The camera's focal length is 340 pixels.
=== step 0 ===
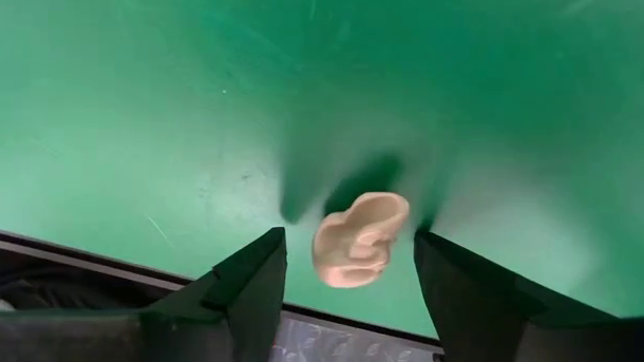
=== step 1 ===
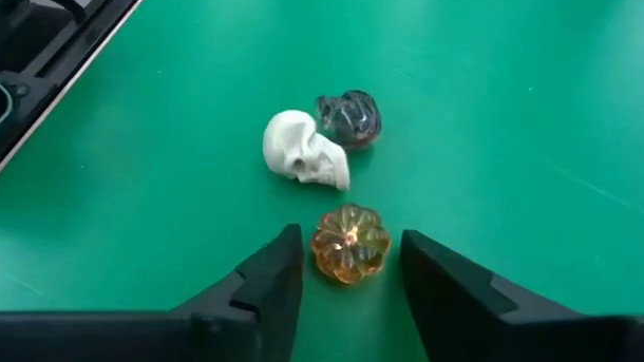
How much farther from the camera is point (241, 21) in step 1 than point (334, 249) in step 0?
7.6 cm

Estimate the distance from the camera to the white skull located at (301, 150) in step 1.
about 11.1 cm

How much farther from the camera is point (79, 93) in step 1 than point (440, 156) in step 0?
5.4 cm

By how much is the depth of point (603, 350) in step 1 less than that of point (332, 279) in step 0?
6.1 cm

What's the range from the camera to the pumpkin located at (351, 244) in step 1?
about 10.3 cm

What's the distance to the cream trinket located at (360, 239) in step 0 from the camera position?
about 9.1 cm

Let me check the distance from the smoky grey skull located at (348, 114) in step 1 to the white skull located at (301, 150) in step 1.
about 2.1 cm

